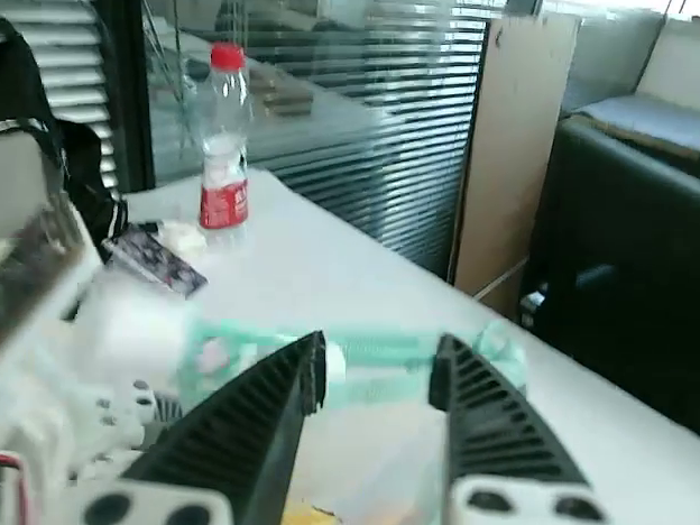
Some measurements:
real distance the tan flat board seen at (521, 143) to the surface at (605, 471) (cm):
95.2
the tan flat board seen at (521, 143) distance from viewpoint (cm):
121.5
depth to the surface at (605, 471) (cm):
40.5
the surface at (165, 497) distance from the surface at (319, 163) (cm):
91.6
